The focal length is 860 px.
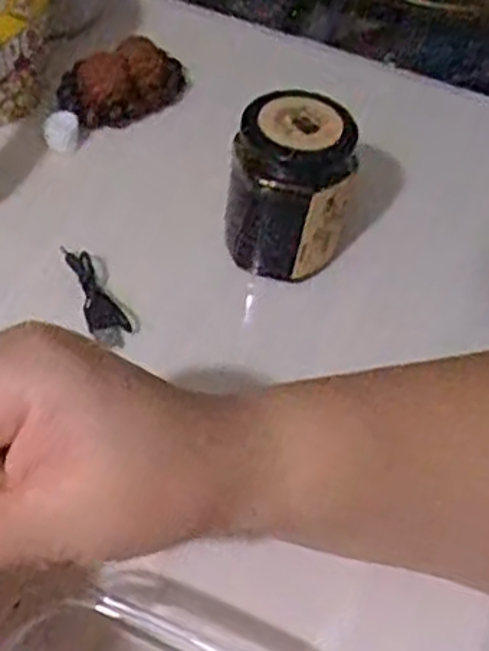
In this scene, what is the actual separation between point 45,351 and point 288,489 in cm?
9.6

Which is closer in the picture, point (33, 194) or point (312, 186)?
point (312, 186)

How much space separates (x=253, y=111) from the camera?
456 mm

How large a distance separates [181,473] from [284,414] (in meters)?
0.059

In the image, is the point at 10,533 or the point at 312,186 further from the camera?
the point at 312,186

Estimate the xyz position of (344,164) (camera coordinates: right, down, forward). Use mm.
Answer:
(51, -82, 451)

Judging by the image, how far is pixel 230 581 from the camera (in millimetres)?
367

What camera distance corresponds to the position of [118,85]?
22.59 inches

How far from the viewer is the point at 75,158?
551mm

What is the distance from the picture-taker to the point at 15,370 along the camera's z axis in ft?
0.805

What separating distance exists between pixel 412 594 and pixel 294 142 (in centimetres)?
22.2

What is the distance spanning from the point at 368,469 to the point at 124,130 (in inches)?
13.19

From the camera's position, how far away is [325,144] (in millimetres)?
436

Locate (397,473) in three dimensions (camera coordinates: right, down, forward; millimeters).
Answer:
(58, 57, 328)

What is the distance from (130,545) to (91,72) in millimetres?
393

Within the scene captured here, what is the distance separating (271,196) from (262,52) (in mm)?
245

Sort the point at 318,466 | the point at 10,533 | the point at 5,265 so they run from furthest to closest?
the point at 5,265 > the point at 318,466 > the point at 10,533

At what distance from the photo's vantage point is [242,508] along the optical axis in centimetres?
27.8

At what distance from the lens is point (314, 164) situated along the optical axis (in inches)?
17.34

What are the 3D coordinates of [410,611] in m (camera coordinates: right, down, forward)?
(0.071, 0.122, 0.361)

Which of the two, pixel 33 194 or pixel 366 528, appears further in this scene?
pixel 33 194

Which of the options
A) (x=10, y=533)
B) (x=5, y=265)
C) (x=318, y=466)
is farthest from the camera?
(x=5, y=265)

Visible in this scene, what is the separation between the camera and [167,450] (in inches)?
10.36
